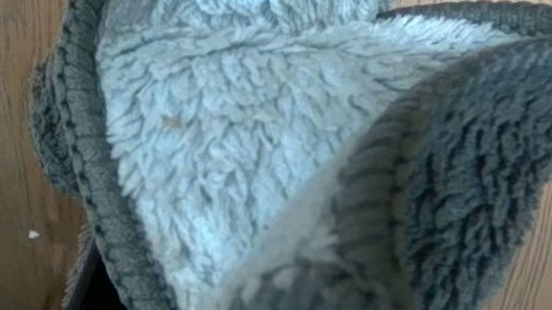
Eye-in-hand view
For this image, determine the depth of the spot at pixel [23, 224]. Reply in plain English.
Roughly 47.6 cm.
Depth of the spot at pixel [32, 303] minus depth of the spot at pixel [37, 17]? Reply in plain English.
The spot at pixel [32, 303] is 7.8 cm farther back.
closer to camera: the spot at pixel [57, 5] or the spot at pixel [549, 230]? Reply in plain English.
I'd say the spot at pixel [57, 5].
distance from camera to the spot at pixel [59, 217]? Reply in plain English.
Close to 47.7 cm.
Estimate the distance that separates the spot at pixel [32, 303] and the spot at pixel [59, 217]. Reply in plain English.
About 7.9 cm, straight-line.
